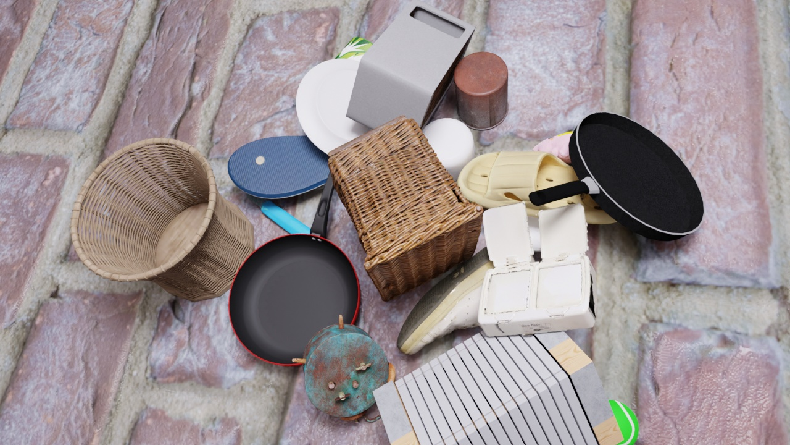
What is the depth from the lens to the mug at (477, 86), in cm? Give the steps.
Edge pixels: (480, 51), (480, 130)
Real size across the line of sight ≈ 13.4 cm
Size in the image = 130 − 51 = 79 px
Focal length ≈ 570 px
Distance = focal length × real size / size in the image = 570 × 13.4 / 79 = 96.7 cm
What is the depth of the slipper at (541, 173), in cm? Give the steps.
Edge pixels: (464, 197), (612, 218)
Real size across the line of sight ≈ 22.7 cm
Size in the image = √((612 − 464)² + (218 − 197)²) = 149 px
Distance = focal length × real size / size in the image = 570 × 22.7 / 149 = 86.8 cm
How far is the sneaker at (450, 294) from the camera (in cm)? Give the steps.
Edge pixels: (396, 342), (492, 267)
Real size across the line of sight ≈ 18.0 cm
Size in the image = √((492 − 396)² + (342 − 267)²) = 122 px
Distance = focal length × real size / size in the image = 570 × 18.0 / 122 = 84.1 cm
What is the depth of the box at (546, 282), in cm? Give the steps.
Edge pixels: (522, 203), (522, 335)
Real size across the line of sight ≈ 17.1 cm
Size in the image = 335 − 203 = 132 px
Distance = focal length × real size / size in the image = 570 × 17.1 / 132 = 73.8 cm
